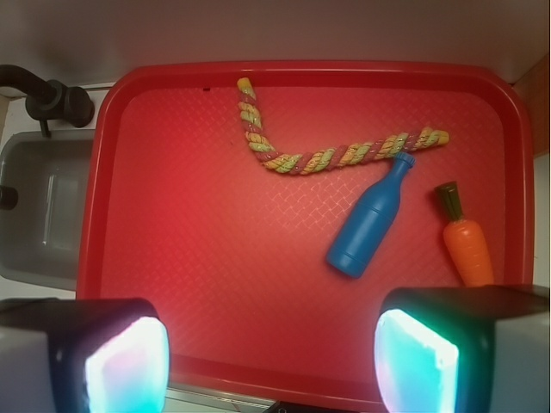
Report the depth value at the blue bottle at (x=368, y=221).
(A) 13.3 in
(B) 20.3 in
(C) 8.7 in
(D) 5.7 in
C
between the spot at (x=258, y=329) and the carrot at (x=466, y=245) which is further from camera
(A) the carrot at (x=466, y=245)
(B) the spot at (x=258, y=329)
B
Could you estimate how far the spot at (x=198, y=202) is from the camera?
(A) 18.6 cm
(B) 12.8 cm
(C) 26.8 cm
C
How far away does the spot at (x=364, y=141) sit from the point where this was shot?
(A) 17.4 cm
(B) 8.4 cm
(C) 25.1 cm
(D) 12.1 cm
C
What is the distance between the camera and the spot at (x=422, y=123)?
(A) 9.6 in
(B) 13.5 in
A
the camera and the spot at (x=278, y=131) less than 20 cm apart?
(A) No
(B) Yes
A
